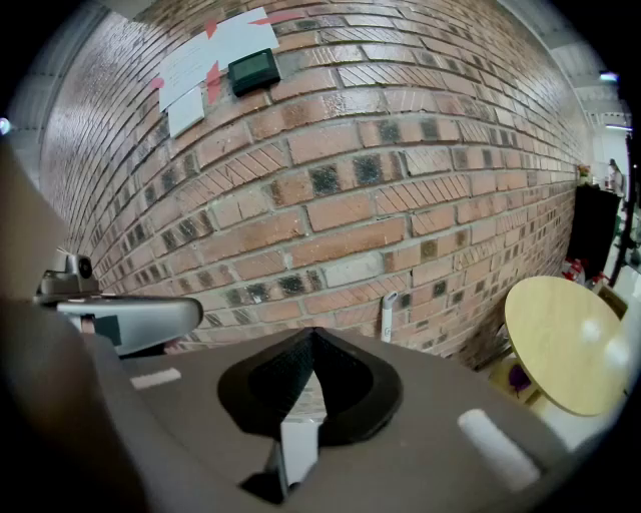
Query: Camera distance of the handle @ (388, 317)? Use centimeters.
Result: ~34.7 centimeters
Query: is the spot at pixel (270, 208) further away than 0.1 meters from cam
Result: yes
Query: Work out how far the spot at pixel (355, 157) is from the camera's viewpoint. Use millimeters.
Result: ~228 millimeters
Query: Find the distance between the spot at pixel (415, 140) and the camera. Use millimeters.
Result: ~213 millimeters
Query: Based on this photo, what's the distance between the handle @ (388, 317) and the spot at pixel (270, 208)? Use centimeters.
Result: ~36.5 centimeters
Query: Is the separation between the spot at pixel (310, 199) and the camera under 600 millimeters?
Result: yes
